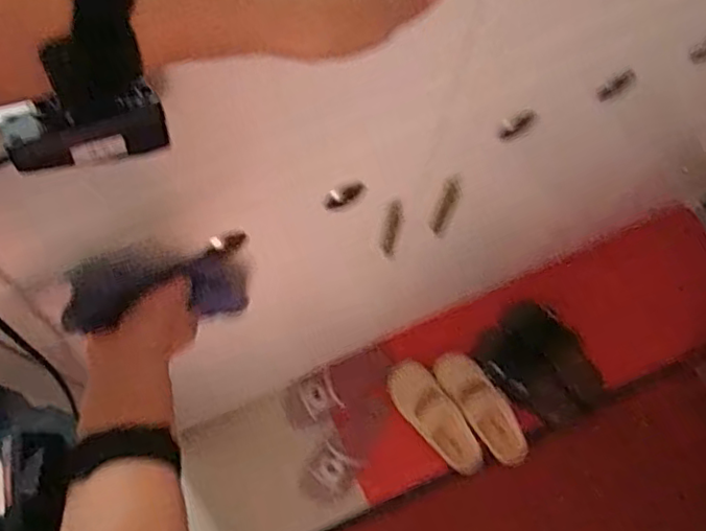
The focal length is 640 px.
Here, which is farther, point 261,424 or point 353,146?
point 261,424

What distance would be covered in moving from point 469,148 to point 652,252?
33.04 inches

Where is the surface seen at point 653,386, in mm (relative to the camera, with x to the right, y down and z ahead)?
(575, 231, 1249)

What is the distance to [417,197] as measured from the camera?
61.2 centimetres

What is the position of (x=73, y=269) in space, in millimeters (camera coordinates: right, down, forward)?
(-194, 3, 439)

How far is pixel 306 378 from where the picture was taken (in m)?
1.116

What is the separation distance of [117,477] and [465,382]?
859mm

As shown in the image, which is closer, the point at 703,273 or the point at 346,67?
the point at 346,67

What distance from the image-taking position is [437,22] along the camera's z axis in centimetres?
38.1

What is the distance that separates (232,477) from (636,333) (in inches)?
32.22

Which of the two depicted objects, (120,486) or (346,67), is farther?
(346,67)

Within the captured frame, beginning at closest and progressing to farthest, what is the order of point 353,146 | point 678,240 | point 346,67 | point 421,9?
point 421,9
point 346,67
point 353,146
point 678,240

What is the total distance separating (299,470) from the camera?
3.705 feet

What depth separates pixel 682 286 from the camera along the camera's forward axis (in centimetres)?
124.4

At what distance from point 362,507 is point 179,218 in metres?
0.829

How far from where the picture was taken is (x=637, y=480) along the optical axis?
131.9 centimetres

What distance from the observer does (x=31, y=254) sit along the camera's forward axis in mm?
400

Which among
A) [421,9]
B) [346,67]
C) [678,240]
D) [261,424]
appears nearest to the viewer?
[421,9]

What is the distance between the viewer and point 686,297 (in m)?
1.242

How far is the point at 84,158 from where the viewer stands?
288 millimetres

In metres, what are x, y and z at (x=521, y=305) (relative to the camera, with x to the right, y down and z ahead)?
(0.332, 0.079, 1.278)

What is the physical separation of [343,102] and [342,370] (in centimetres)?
78.7

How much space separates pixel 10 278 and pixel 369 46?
0.276 metres
